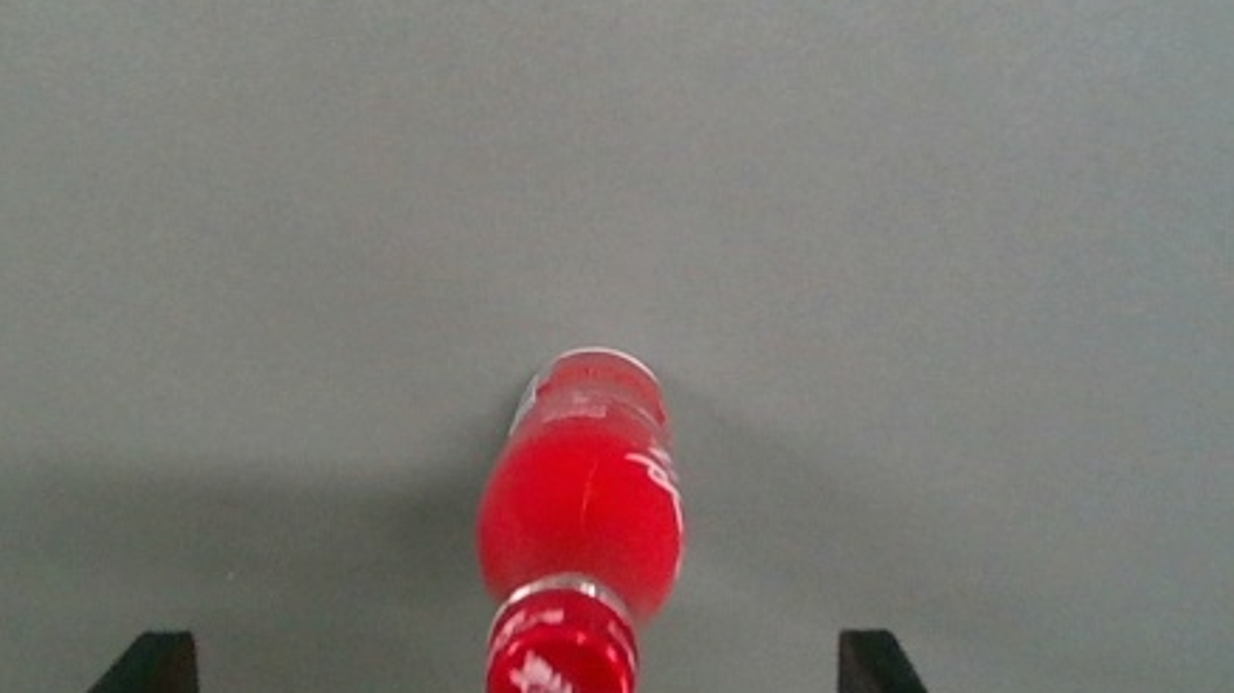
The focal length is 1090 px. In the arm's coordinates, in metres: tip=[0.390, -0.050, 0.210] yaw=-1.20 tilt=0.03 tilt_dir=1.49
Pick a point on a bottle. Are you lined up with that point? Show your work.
Bottle: at (581, 531)
Where the gripper would land: (549, 445)
Gap right in the picture ≈ 0.009 m
Gap up in the picture ≈ -0.010 m
Picture right, in the arm's axes = (cos(yaw), sin(yaw)) = (cos(-1.20), sin(-1.20)) = (0.362, -0.932)
Picture up, in the arm's axes = (-sin(yaw), cos(yaw)) = (0.932, 0.362)
Move = gap right × picture right + gap up × picture up = 0.009 × (0.362, -0.932) + (-0.010) × (0.932, 0.362) = (-0.006, -0.012) m
Target = tip + move = (0.390, -0.050) + (-0.006, -0.012) = (0.384, -0.062) m
Distance to move = √((-0.006)² + (-0.012)²) = 0.013 m
Lined up (within 0.02 m)? 0.013 < 0.02, so yes
